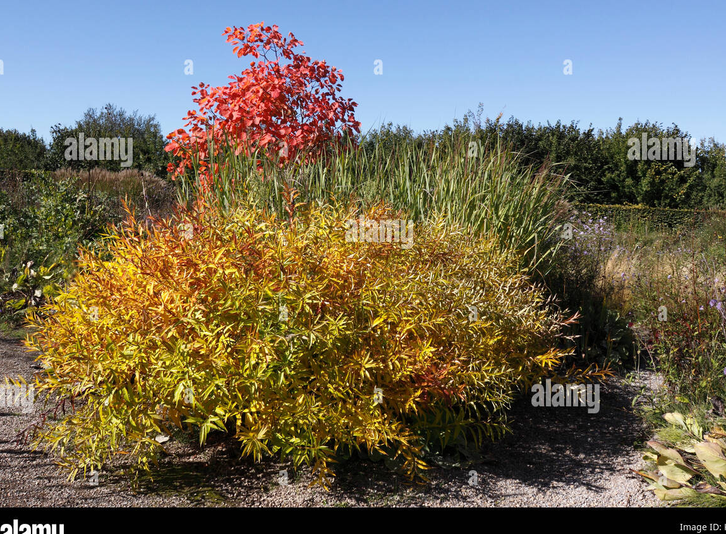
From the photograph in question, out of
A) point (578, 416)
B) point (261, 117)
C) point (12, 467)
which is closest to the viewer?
point (12, 467)

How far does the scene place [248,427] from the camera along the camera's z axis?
345 centimetres

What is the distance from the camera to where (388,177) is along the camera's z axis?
5733 millimetres

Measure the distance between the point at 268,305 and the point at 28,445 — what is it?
222 cm

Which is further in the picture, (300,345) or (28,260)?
(28,260)

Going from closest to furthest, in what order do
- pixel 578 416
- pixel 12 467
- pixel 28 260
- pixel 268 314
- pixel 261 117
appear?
1. pixel 268 314
2. pixel 12 467
3. pixel 578 416
4. pixel 261 117
5. pixel 28 260

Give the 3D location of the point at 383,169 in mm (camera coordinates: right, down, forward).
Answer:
(207, -959, 5601)

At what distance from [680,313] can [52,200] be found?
7943mm

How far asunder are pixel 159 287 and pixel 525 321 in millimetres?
2225

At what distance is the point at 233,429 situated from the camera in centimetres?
419

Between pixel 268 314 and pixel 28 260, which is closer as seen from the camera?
pixel 268 314

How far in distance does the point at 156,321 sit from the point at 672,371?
386 centimetres

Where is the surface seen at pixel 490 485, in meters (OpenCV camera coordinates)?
(0.81, 1.39, 3.62)

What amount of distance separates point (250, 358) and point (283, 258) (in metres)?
0.56

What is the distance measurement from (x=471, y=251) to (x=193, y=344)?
6.34 ft

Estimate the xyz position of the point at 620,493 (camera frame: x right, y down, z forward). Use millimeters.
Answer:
(1600, 1407, 3514)

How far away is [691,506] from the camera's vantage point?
10.6 feet

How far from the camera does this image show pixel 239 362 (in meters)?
3.11

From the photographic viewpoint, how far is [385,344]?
3.35 metres

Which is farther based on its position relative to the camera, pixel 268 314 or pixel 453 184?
pixel 453 184

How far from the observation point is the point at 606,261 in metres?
7.62

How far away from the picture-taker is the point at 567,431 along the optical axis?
443 centimetres

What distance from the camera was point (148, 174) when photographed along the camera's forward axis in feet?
56.8
